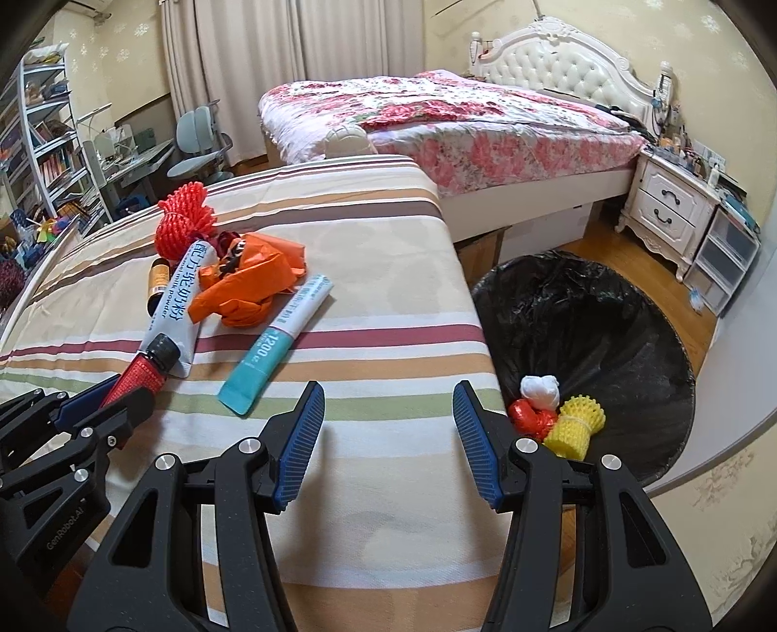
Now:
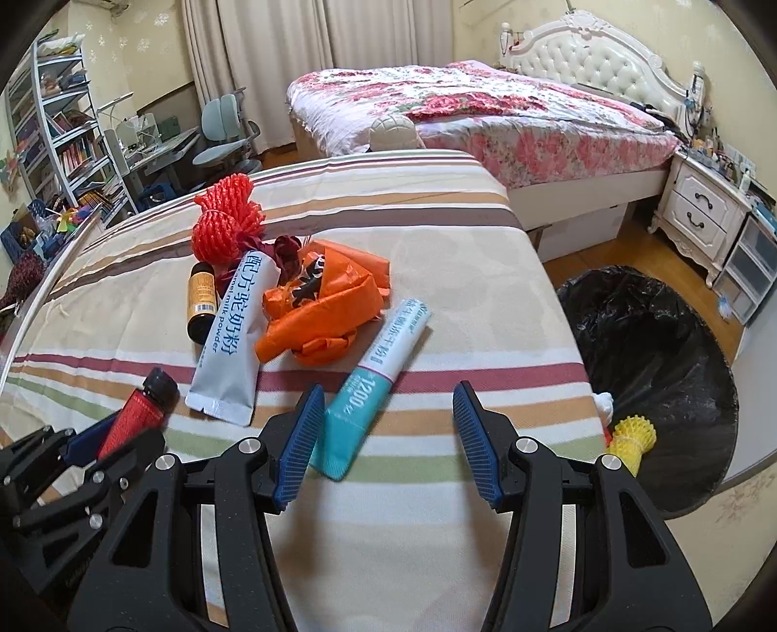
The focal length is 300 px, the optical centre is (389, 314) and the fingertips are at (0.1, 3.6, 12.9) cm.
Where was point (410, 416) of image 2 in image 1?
[307, 366]
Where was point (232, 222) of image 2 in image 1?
[187, 223]
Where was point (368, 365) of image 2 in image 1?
[274, 325]
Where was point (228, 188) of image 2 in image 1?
[185, 194]
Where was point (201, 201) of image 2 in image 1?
[164, 206]
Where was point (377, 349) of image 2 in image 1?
[283, 312]
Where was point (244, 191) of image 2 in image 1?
[198, 197]
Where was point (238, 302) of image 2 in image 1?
[186, 280]
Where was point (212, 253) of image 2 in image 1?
[171, 249]
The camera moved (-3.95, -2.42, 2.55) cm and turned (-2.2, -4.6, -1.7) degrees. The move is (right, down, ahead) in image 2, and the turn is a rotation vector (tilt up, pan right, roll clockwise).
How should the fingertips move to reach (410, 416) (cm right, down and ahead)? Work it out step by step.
Same point in image 1: (307, 366)
Lens distortion: small
Corrected for the turn = (307, 366) rotated by (2.2, 4.6, 1.7) degrees = (331, 351)
Shift in x = 331 - 410 = -79 px
Pixels from centre = 331 - 389 = -58 px
Depth = (focal length * move right - pixels from centre * move ahead) / shift = (300 * (-3.95) - (-58) * 2.55) / (-79) = (-1185 - (-147.9)) / (-79) = -1037.1 / (-79) = 13.1 cm
Right of the camera ~ 0.9 cm
Down from the camera ~ 4.6 cm
From the fingertips = (right, down, depth) - fingertips = (0.9, 4.6, 13.1) - (0.1, 3.6, 12.9) = (0.8, 1.0, 0.2) cm
If I closed now, would that point be between the fingertips? yes
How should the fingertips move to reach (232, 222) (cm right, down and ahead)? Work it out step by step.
Same point in image 1: (187, 223)
Lens distortion: too large to triangulate
Estimated depth ~ 18.9 cm
Right of the camera ~ -11.4 cm
Down from the camera ~ -6.6 cm
From the fingertips = (right, down, depth) - fingertips = (-11.4, -6.6, 18.9) - (0.1, 3.6, 12.9) = (-11.5, -10.2, 6.0) cm
If I closed now, would that point be between the fingertips? no
